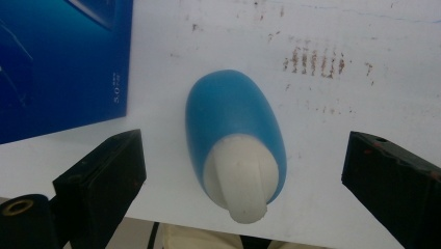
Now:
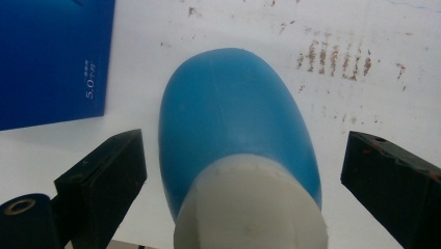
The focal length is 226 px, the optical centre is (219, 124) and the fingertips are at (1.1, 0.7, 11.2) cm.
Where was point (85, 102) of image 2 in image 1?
[112, 106]
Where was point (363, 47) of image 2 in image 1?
[337, 50]
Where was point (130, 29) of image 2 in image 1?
[145, 44]
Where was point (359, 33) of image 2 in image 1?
[333, 39]
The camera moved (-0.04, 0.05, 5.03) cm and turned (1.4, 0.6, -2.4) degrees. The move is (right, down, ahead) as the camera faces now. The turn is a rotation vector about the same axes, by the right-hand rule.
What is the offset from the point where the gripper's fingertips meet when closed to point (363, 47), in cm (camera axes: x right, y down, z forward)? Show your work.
Same point in image 1: (337, 50)
Lens distortion: small
Corrected for the turn = (337, 50) rotated by (-1.4, -0.6, 2.4) degrees = (336, 61)
Parallax in x = 336 - 363 = -27 px
Pixels from centre = 336 - 219 = 117 px
Depth = (focal length * move right - pixels from centre * move ahead) / parallax = (226 * (-0.04) - 117 * 5.03) / (-27) = (-9.04 - 588.51) / (-27) = -597.55 / (-27) = 22.1 cm
Right of the camera ~ 14.2 cm
Down from the camera ~ -7.7 cm
From the fingertips = (right, down, depth) - fingertips = (14.2, -7.7, 22.1) - (1.1, 0.7, 11.2) = (13.1, -8.4, 10.9) cm
Between the fingers? no
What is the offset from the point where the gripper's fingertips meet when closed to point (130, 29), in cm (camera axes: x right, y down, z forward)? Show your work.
Same point in image 1: (145, 44)
Lens distortion: small
Corrected for the turn = (145, 44) rotated by (-1.4, -0.6, 2.4) degrees = (146, 47)
Parallax in y = 47 - 29 = 18 px
Pixels from centre = 47 - 124 = -77 px
Depth = (focal length * move down - pixels from centre * move ahead) / parallax = (226 * 0.05 - (-77) * 5.03) / 18 = (11.3 - (-387.31)) / 18 = 398.61 / 18 = 22.1 cm
Right of the camera = (x - centre x) * depth / focal length = (130 - 219) * 22.1 / 226 = -8.7 cm
Down from the camera = (y - centre y) * depth / focal length = (29 - 124) * 22.1 / 226 = -9.3 cm
From the fingertips = (right, down, depth) - fingertips = (-8.7, -9.3, 22.1) - (1.1, 0.7, 11.2) = (-9.8, -10.0, 10.9) cm
Between the fingers? no
